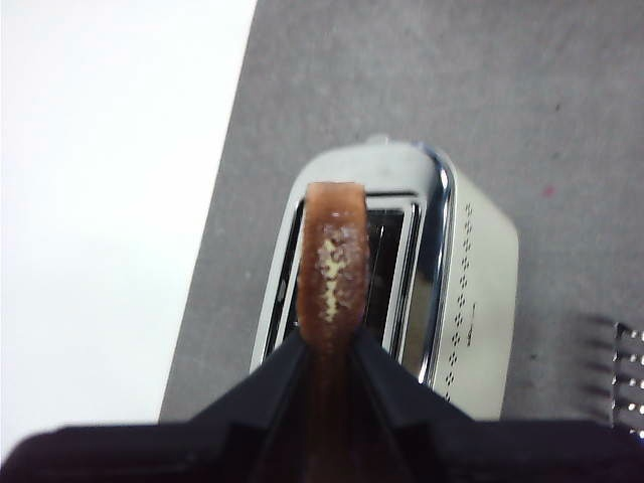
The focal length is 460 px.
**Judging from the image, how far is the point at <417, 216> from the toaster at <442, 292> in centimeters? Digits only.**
5.5

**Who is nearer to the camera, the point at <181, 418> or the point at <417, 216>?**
point at <417, 216>

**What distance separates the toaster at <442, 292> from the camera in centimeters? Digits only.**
30.1

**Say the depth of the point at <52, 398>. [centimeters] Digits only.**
59.1

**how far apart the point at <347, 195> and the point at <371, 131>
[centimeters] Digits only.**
51.0

